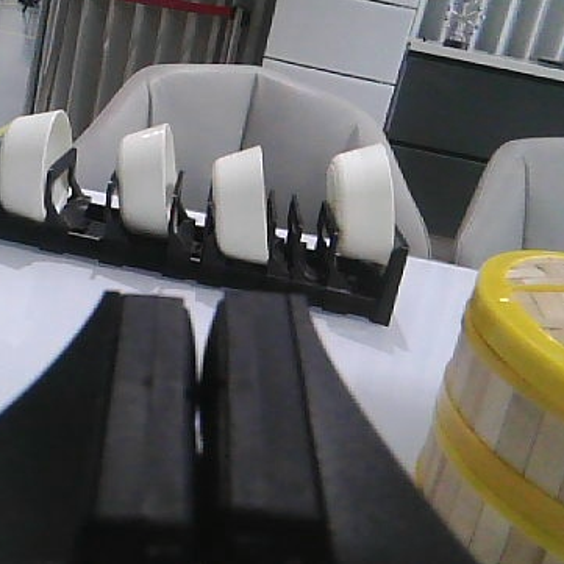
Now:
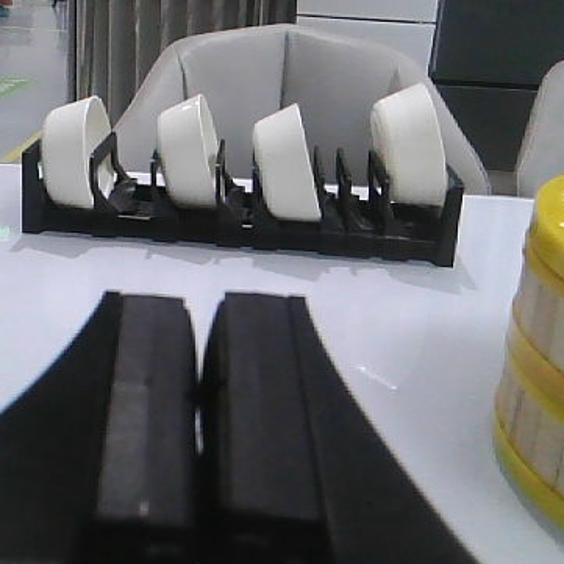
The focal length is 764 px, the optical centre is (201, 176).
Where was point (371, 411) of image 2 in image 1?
hidden
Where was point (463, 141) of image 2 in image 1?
[411, 204]
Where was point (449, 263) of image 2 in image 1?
[385, 321]
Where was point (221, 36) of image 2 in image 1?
[191, 69]
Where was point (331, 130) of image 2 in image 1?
[287, 176]
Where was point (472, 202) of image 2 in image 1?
[414, 264]
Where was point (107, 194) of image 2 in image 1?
[59, 209]
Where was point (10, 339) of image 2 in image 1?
out of view
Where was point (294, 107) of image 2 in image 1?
[257, 149]
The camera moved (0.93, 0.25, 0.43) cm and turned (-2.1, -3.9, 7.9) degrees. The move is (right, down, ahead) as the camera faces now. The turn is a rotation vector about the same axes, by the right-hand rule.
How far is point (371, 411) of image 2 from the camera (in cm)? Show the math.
Match in image 1: hidden, so can't triangulate
Depth by eye ~ 47.8 cm
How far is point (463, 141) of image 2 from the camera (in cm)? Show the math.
Match in image 1: (411, 204)
Lens distortion: small
Without the rotation = (411, 204) rotated by (2.1, 3.9, -7.9) degrees = (468, 143)
Disparity in x = 468 - 463 = 5 px, too small to triangulate
Depth by eye ~ 96.8 cm
